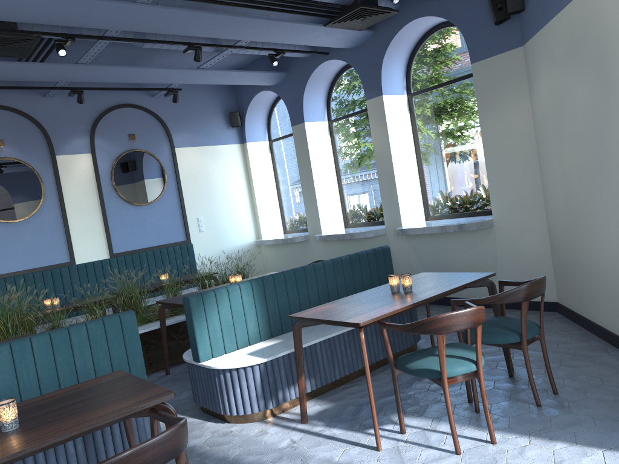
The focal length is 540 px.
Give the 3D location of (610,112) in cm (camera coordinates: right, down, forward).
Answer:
(209, -83, 373)

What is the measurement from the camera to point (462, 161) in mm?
6587

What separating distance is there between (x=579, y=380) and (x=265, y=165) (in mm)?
6738

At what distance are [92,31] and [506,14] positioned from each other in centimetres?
424

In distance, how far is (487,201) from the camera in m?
6.42

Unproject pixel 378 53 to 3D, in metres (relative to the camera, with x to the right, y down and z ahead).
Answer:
(0.86, -2.23, 6.70)

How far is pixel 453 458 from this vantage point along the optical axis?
2907 millimetres

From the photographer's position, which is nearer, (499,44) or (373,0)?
(499,44)

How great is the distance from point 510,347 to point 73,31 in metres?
5.13

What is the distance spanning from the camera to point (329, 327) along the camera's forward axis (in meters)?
4.42

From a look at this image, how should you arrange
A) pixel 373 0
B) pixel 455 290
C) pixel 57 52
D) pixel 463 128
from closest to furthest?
1. pixel 455 290
2. pixel 57 52
3. pixel 373 0
4. pixel 463 128

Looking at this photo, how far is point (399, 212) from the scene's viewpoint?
684 cm

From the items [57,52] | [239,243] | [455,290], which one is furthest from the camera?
[239,243]

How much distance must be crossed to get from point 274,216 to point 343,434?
20.9 feet

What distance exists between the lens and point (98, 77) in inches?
256

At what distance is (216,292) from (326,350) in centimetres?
97

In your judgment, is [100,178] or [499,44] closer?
[499,44]

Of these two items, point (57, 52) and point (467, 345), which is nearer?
point (467, 345)

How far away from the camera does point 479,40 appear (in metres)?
5.63

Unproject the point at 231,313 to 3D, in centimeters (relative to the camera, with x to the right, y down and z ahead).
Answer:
(-60, 63, 414)

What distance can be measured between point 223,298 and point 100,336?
94 centimetres

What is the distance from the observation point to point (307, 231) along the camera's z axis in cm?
911

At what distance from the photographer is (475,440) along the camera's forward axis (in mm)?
3060
